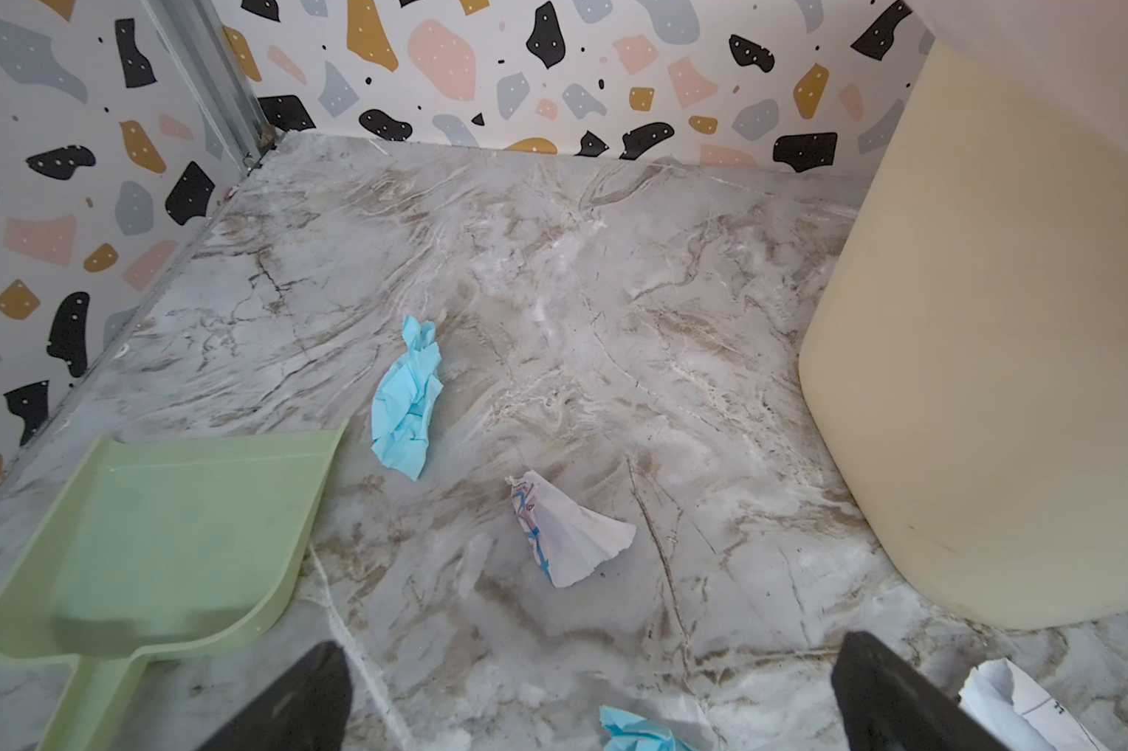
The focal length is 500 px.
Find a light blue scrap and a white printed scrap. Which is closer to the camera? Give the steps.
Light blue scrap: at (410, 386), depth ≈ 28.7 cm
White printed scrap: at (577, 537), depth ≈ 24.5 cm
Depths: 24.5 < 28.7
Closer: white printed scrap
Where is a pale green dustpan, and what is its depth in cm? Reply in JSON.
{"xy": [159, 564], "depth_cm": 24.3}
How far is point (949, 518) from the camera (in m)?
0.20
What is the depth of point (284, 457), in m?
0.28
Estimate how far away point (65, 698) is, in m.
0.19
